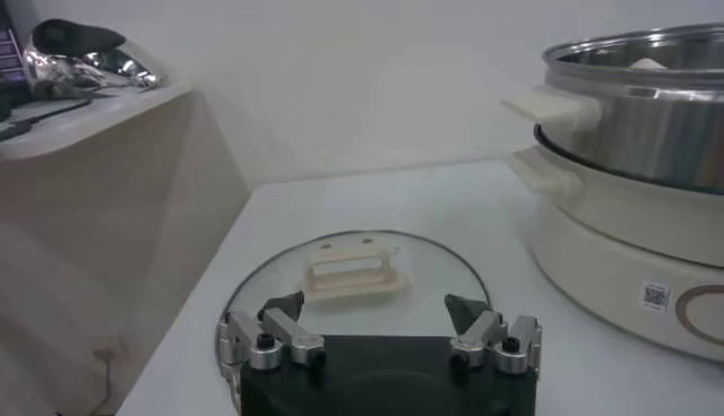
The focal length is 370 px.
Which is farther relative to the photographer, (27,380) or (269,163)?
(27,380)

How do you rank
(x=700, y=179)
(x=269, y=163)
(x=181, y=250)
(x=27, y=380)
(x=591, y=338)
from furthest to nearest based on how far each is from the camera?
(x=27, y=380) > (x=181, y=250) > (x=269, y=163) > (x=591, y=338) > (x=700, y=179)

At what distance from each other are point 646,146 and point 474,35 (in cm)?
42.7

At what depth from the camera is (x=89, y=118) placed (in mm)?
423

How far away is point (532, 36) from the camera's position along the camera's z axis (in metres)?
0.602

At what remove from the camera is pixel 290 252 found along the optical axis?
0.487 m

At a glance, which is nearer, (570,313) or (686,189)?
(686,189)

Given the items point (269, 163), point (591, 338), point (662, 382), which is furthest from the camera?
point (269, 163)

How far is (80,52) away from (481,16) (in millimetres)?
615

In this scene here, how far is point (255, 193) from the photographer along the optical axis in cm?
67.7

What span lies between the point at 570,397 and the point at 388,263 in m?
0.182

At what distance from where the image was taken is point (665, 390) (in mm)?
276

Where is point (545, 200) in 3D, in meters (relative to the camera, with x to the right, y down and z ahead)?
(0.188, -0.009, 0.382)

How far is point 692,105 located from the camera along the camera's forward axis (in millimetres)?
224

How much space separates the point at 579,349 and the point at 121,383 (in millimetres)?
1160

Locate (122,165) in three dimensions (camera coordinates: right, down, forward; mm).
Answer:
(-466, -84, 714)

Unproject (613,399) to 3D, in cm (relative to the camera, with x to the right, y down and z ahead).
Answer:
(18.7, 14.2, 27.5)

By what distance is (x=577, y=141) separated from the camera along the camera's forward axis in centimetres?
29.7

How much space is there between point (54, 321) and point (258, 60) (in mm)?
836

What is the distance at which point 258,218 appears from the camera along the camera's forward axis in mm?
592

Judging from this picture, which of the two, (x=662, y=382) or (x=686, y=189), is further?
(x=662, y=382)

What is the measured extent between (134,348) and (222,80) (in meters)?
0.744

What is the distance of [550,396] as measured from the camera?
284 millimetres
